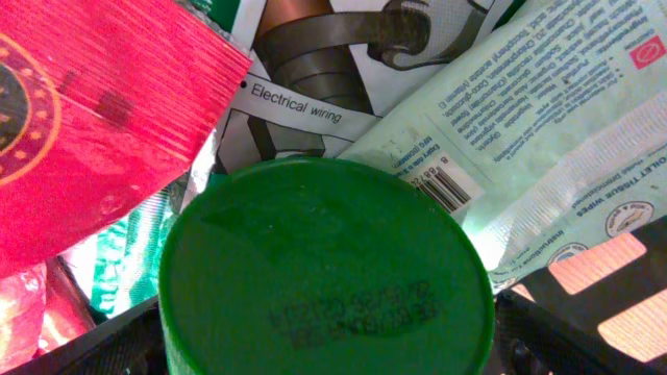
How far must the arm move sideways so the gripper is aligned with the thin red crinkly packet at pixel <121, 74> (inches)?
left by 1.5 inches
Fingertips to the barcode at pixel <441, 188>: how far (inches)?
around 1.8 inches
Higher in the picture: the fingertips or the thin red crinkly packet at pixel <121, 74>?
the thin red crinkly packet at pixel <121, 74>
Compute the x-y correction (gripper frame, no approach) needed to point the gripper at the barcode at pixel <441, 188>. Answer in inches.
right by 1.1 inches, up by 1.3 inches
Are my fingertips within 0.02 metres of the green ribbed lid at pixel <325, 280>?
no
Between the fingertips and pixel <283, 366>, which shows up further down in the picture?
pixel <283, 366>
